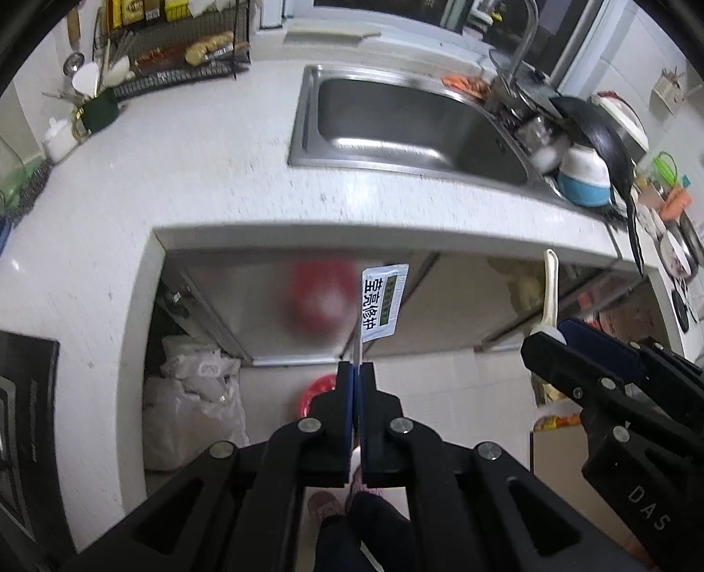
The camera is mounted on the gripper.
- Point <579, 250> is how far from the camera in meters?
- Roughly 0.368 m.
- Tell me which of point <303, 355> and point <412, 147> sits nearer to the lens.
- Point <412, 147> is the nearer one.
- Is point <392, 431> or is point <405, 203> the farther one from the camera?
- It would be point <405, 203>.
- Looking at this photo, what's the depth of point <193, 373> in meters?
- That's 0.615 m.
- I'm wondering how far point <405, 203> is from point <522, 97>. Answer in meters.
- Close to 0.479 m.
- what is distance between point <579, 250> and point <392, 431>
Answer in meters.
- My estimate is 0.488 m.
